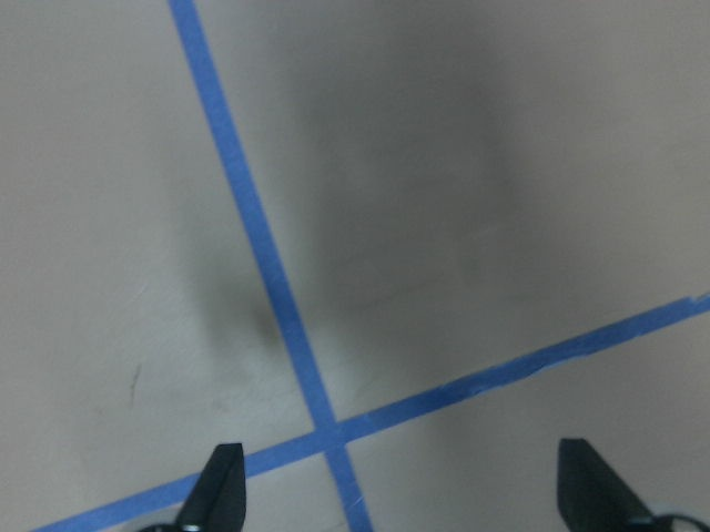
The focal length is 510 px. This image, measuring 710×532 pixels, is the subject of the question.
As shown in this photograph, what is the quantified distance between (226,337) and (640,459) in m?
0.199

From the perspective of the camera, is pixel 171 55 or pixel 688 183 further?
pixel 688 183

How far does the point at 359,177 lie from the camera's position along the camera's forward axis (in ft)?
0.723

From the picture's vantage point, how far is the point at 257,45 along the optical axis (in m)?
0.213

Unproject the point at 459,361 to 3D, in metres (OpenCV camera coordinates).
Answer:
(0.045, 0.042, 0.230)

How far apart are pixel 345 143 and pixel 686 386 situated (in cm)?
19.4

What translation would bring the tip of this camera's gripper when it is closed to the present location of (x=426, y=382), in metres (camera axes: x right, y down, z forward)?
(0.018, -0.006, 0.069)

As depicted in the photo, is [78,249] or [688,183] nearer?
[78,249]

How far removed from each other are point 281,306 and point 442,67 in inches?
4.87

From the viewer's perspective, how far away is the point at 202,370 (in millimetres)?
220

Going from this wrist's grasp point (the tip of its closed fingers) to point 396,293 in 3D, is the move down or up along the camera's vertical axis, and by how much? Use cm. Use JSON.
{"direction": "up", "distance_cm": 4.6}

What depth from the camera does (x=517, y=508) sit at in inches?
9.33

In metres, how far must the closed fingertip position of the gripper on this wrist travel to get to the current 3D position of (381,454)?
0.074

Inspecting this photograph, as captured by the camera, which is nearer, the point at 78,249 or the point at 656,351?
the point at 78,249

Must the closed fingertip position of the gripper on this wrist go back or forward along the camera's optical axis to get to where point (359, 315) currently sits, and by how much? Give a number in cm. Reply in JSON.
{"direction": "forward", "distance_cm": 6.4}

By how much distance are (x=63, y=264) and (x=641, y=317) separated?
254 millimetres

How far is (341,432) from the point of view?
0.227 metres

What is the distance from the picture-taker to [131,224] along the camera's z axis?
0.700 feet

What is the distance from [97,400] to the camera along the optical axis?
217 mm

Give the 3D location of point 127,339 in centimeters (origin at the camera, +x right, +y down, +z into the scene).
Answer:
(-9.7, 3.0, 21.6)

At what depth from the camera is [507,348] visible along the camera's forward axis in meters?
0.231

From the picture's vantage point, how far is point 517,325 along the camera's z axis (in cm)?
23.1

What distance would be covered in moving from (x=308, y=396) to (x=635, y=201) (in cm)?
17.0

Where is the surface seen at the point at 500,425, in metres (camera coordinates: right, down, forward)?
(0.065, 0.071, 0.234)

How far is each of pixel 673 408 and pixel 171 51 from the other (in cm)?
27.4
